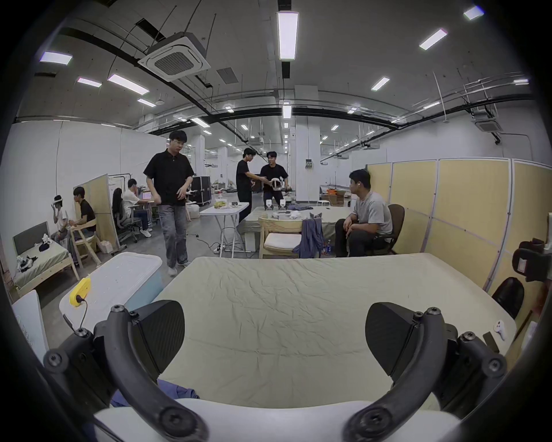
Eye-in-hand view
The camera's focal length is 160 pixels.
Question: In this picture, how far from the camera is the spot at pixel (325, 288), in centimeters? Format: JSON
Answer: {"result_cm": 78.9}

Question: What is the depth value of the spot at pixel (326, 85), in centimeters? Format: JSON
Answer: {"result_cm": 518.9}

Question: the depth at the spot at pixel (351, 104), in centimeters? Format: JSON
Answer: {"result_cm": 531.6}

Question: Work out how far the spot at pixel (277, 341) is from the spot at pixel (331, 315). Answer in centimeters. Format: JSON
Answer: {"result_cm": 26.0}

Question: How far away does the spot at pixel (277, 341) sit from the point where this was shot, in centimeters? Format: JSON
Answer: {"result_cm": 49.6}

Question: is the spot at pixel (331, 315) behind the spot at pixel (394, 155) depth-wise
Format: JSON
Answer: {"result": false}

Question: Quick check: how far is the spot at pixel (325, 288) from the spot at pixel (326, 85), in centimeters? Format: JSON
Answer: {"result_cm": 779.7}

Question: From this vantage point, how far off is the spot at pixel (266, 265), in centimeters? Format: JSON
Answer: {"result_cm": 103.7}

